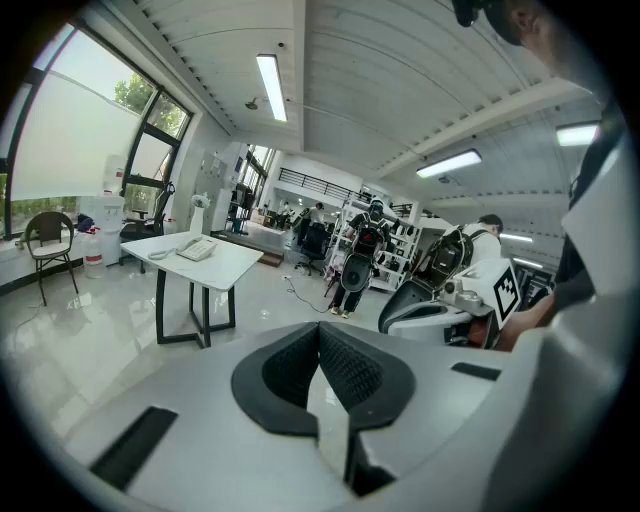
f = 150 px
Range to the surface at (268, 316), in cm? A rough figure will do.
157 cm

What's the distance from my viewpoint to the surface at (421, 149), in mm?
1858 mm

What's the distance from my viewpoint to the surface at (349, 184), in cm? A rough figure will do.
493 cm

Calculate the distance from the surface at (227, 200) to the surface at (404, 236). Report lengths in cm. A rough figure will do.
469 cm

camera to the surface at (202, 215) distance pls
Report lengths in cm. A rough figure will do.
101 cm

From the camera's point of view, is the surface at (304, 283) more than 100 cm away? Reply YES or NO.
YES

